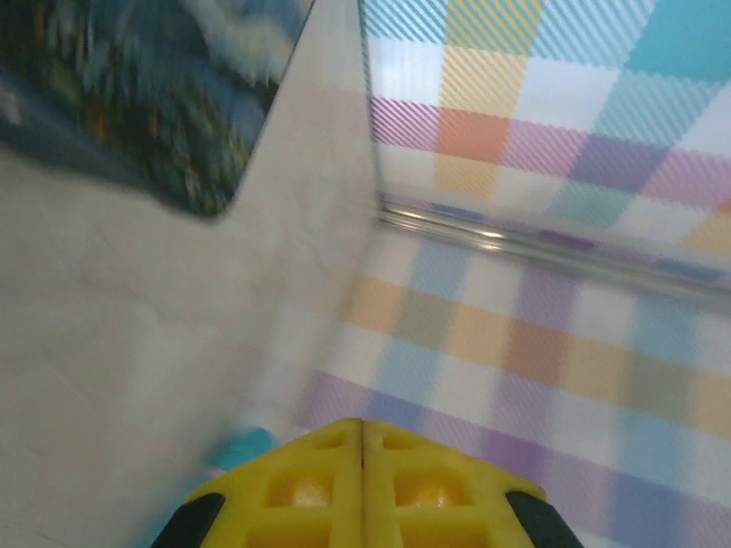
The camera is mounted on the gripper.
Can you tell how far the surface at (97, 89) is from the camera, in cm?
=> It's 10.0 centimetres away.
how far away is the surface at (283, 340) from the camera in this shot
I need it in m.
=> Approximately 0.479 metres.
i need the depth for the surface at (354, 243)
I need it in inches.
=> It's roughly 25.4 inches from the lens.
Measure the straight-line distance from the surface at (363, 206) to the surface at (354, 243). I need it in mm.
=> Close to 55 millimetres.
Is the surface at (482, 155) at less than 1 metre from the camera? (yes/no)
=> Yes.
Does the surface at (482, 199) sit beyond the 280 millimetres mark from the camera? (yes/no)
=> Yes.
